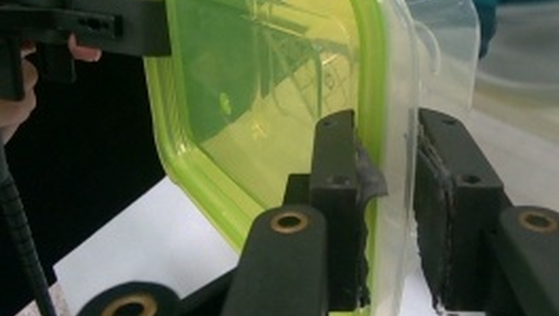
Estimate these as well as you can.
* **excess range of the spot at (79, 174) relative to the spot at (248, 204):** 96.7 cm
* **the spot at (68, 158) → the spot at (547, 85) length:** 112.3 cm
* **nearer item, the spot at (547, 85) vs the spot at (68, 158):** the spot at (547, 85)
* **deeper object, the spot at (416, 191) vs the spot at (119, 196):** the spot at (119, 196)
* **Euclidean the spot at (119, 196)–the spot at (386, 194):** 125.7 cm
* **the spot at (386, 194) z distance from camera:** 8.7 cm
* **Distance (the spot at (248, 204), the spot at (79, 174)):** 106.8 cm
